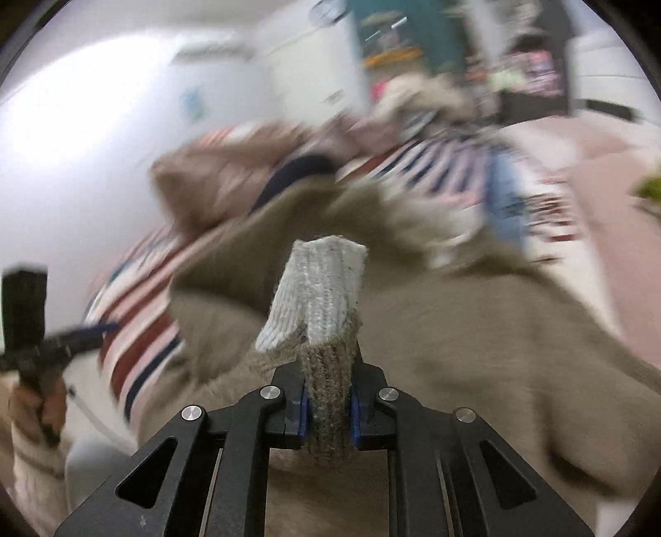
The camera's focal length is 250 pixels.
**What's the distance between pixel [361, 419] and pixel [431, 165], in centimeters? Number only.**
84.8

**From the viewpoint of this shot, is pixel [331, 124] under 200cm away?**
Yes.

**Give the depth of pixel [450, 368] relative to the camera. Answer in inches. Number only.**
6.9

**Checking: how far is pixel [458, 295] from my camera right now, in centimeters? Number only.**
24.0

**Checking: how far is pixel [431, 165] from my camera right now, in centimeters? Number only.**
72.2

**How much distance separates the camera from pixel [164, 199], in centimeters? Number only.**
60.4

